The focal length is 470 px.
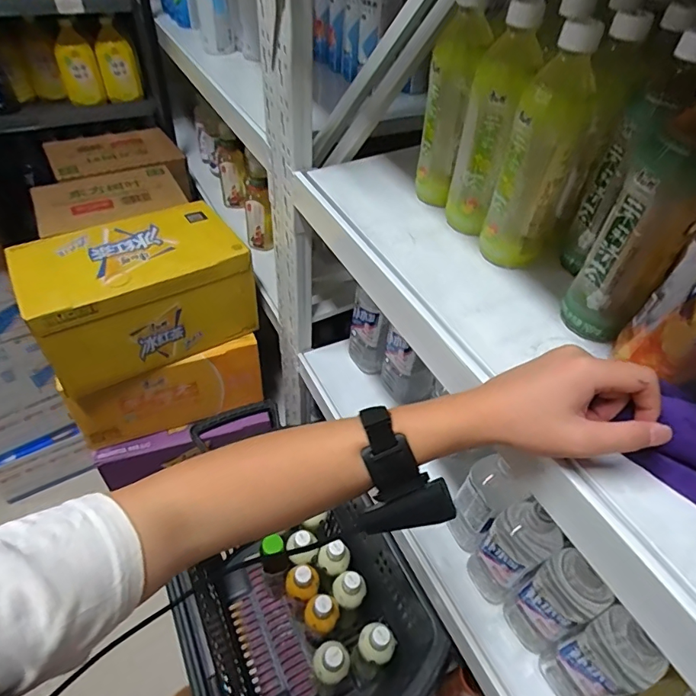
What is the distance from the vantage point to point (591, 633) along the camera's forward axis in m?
0.47

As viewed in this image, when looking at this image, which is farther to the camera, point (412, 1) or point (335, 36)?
point (335, 36)

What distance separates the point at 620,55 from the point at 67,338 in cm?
86.6

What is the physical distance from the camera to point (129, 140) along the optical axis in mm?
1315

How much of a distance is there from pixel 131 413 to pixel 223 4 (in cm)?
89.3

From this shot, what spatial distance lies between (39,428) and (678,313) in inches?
68.24

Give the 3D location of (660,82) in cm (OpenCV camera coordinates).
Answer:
(28.2, -23.9, 42.9)

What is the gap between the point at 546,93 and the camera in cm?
39.8

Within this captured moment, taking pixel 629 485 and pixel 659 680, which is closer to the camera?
pixel 629 485

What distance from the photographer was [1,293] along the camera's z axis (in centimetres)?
118.9

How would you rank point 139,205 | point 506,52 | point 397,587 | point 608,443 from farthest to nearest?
1. point 139,205
2. point 397,587
3. point 506,52
4. point 608,443

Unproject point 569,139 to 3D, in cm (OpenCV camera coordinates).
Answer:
(19.4, -18.2, 41.6)

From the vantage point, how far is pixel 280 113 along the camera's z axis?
0.64 meters

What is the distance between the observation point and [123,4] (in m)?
1.34

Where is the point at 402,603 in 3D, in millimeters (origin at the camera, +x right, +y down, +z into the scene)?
(96, 452, 829)

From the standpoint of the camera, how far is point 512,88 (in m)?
0.43

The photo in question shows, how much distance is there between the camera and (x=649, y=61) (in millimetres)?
430

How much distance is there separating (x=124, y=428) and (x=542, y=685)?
0.92 m

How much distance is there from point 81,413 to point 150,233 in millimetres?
399

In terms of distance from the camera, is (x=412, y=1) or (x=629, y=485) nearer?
(x=629, y=485)

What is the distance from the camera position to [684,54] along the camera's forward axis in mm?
368

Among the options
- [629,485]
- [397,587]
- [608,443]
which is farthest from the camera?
[397,587]

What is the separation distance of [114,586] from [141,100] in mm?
1533
